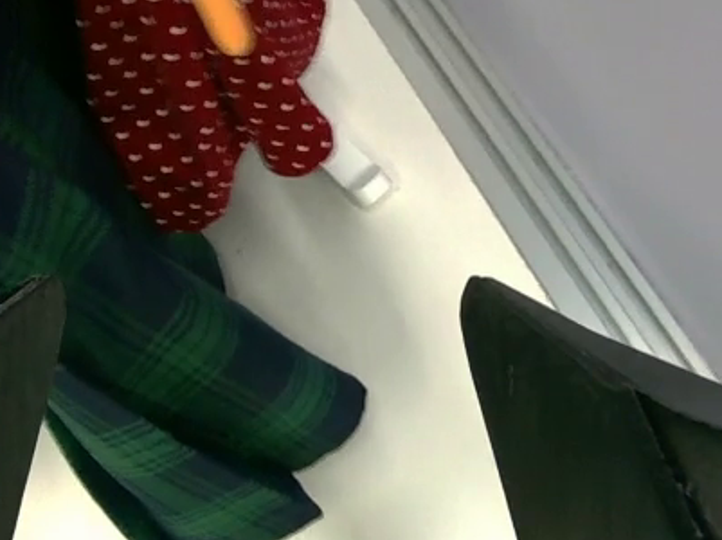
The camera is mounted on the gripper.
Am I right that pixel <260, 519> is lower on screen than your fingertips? Yes.
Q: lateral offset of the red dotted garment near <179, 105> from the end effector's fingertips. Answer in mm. Roughly 30 mm left.
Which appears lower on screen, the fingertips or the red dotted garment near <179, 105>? In the picture, the fingertips appear lower than the red dotted garment near <179, 105>.
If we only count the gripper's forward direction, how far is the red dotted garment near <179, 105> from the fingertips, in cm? 10.8 cm or so.
